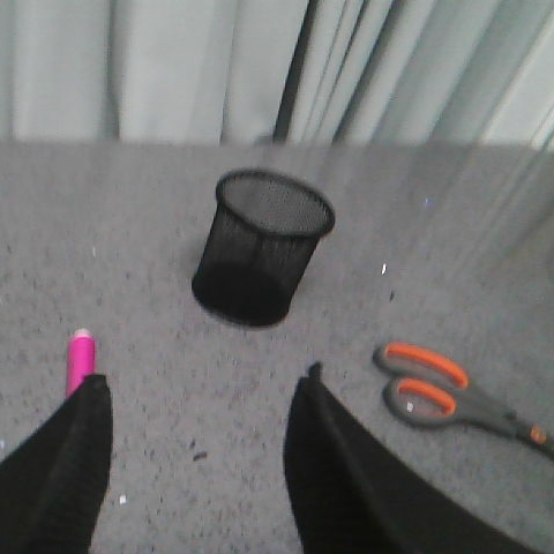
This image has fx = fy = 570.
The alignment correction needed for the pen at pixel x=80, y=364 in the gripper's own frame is 7.4cm to the left and 11.6cm down.
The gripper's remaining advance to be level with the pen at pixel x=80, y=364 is 21.0cm.
